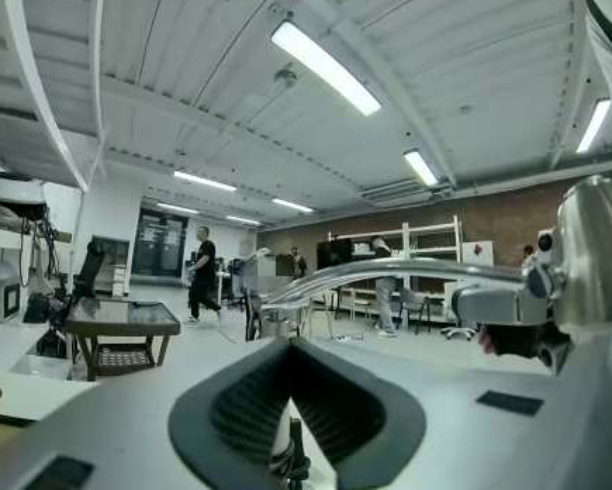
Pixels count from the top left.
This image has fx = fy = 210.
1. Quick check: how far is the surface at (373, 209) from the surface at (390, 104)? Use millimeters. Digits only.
3142
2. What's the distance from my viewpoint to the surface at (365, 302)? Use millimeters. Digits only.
4152
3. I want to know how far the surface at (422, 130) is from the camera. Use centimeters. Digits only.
217.2
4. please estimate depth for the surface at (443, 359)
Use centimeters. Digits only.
214.6
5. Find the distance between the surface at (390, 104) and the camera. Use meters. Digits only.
2.109
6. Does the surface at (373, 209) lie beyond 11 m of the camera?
No.
